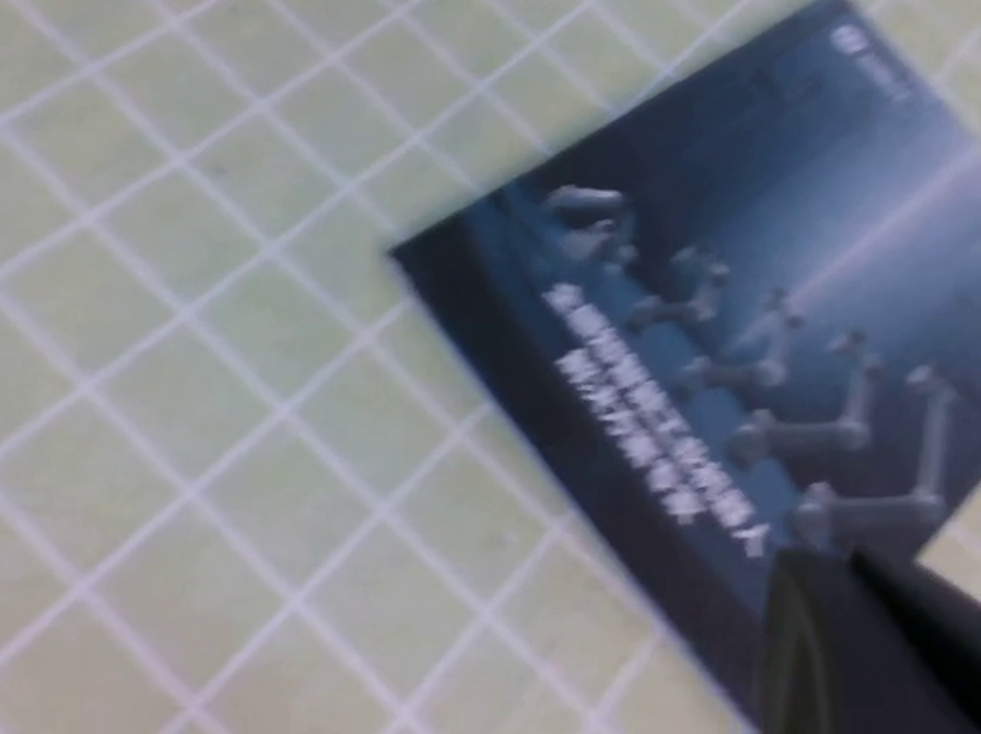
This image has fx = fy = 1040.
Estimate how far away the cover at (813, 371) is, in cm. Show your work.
Actual span ≈ 20.5 cm
Edge pixels: (618, 121), (937, 530)
Span in pixels = √((937 - 618)² + (530 - 121)²) = 519 px
Distance = focal length × actual span / span in pixels = 1040 × 20.5 / 519 = 41.1 cm
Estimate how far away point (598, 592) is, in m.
0.35
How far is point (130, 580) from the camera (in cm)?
30.7
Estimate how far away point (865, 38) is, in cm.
50.8
